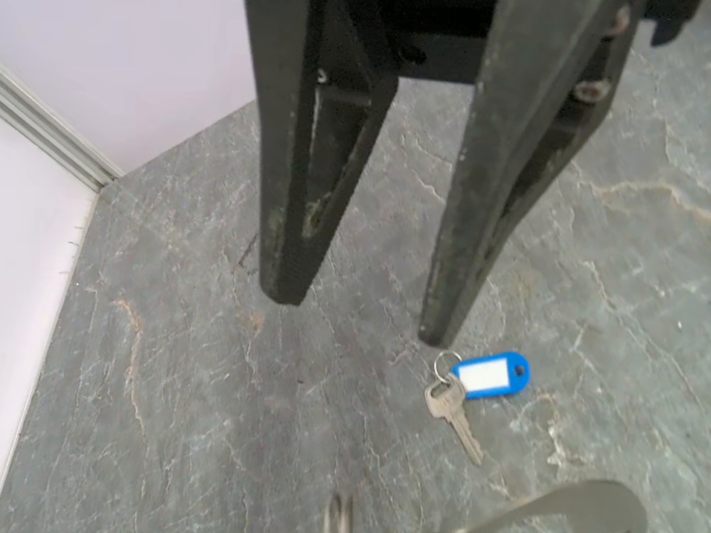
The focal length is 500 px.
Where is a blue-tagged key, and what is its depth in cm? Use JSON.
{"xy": [497, 375], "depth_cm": 28.5}
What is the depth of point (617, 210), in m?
0.30
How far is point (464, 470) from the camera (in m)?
0.28
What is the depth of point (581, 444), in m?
0.25
